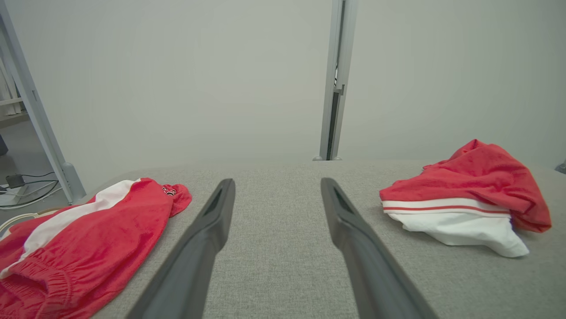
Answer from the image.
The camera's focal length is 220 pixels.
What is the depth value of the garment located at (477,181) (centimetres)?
27.2 cm
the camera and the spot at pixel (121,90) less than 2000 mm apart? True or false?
true
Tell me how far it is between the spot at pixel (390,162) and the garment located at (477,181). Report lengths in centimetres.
23.0 cm
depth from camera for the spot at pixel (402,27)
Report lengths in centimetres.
65.1 cm
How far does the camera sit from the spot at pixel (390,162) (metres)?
0.499 m
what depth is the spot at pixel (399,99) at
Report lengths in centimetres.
74.8 cm
